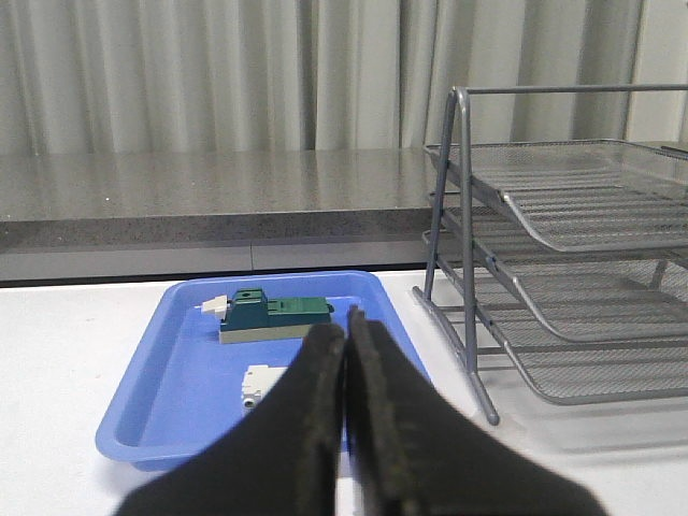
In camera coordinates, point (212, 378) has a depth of 0.51 m.
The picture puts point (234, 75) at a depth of 1.21 m.
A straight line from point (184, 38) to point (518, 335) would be 0.99 m long.
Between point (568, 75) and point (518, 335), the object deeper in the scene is point (568, 75).
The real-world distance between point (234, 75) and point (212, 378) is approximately 0.87 m.
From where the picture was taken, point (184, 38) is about 1.19 m away.
